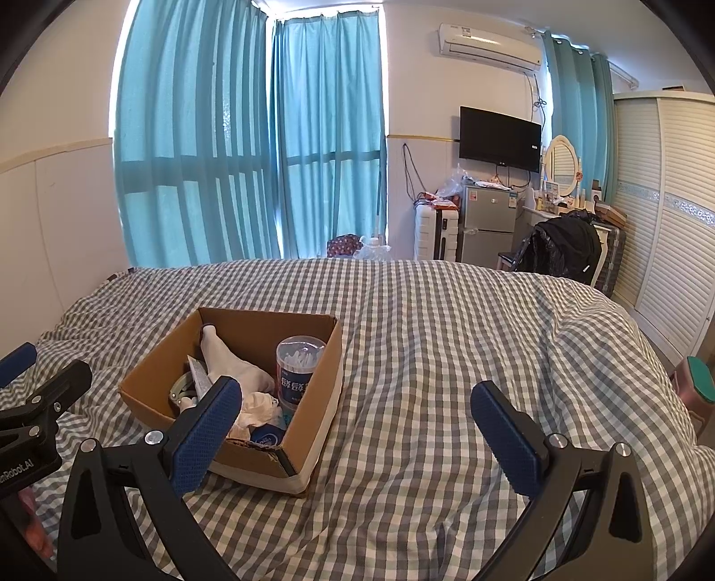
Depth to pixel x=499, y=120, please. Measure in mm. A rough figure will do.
Its depth is about 1598 millimetres.
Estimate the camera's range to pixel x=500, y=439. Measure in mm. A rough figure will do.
It's about 77 millimetres away.
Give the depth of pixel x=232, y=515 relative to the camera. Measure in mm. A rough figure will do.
Maybe 192 millimetres.
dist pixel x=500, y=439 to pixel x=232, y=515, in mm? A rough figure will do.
It comes to 267 millimetres.
